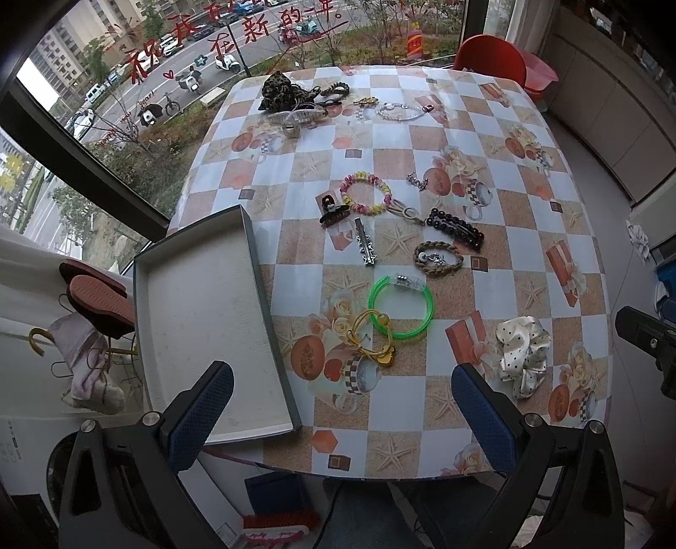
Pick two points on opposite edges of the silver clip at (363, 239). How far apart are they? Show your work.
True span ≈ 6.5 cm
Endpoints: (356, 217), (371, 265)
Span in the image = √((371 − 356)² + (265 − 217)²) = 50 px
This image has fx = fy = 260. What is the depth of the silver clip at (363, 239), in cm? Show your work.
Depth = focal length × true span / span in the image = 260 × 6.5 / 50 = 33.8 cm
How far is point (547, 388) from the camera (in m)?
0.249
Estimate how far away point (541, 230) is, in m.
0.305
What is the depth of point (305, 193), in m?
0.361
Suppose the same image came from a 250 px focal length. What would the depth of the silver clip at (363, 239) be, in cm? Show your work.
Depth = focal length × true span / span in the image = 250 × 6.5 / 50 = 32.5 cm
